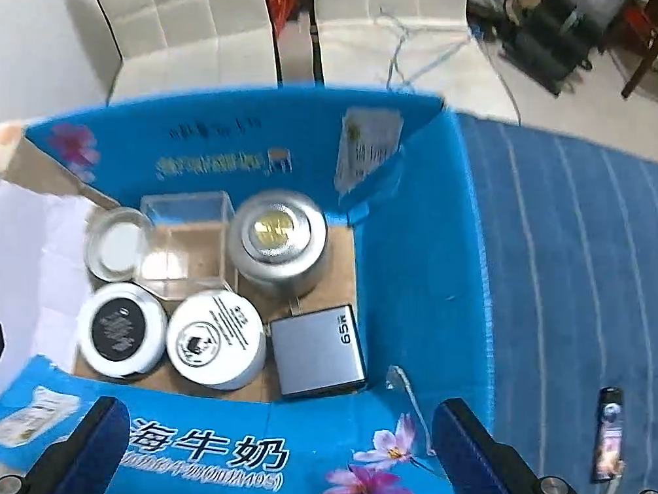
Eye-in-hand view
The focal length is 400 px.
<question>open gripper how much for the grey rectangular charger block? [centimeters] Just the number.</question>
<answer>5.6</answer>
